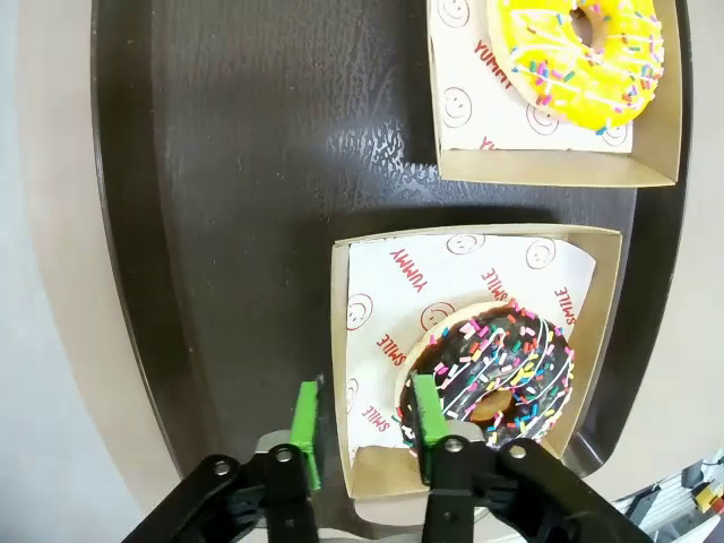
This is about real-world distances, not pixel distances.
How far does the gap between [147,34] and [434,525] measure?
0.688ft

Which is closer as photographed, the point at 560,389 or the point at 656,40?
the point at 656,40

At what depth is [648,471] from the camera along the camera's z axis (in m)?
0.30

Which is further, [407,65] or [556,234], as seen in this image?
[556,234]

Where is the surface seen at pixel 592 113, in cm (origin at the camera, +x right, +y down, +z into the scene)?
(9.5, -6.7, 14.0)

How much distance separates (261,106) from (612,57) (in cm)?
15.4

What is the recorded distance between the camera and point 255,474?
0.10 m

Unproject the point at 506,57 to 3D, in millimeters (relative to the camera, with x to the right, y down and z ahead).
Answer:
(57, -86, 137)

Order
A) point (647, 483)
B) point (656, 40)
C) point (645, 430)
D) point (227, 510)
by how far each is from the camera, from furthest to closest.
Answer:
point (647, 483) > point (645, 430) > point (656, 40) > point (227, 510)

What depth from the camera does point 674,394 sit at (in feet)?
0.87

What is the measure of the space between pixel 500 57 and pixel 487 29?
0.90 inches

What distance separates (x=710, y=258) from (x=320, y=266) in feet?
0.91

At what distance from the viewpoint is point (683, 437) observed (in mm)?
294

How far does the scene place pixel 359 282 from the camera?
0.19 meters

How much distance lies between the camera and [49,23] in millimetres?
133

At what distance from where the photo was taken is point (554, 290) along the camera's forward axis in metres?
0.20

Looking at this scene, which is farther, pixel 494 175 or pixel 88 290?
pixel 88 290

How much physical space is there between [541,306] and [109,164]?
218mm

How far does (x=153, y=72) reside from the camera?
0.15 meters

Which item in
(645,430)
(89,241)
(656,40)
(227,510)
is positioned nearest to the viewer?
(227,510)

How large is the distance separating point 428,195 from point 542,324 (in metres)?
0.08

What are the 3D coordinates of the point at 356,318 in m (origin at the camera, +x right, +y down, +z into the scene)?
(-0.002, 0.020, 0.194)

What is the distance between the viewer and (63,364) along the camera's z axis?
20.0 cm
